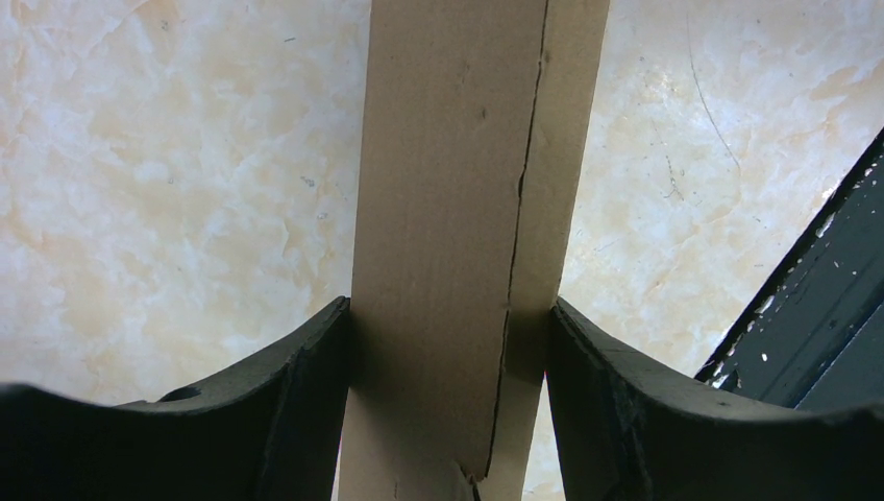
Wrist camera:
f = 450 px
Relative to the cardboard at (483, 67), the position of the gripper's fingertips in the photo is lower.
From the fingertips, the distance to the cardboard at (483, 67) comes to 8 cm.
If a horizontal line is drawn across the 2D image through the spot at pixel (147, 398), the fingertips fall above it.
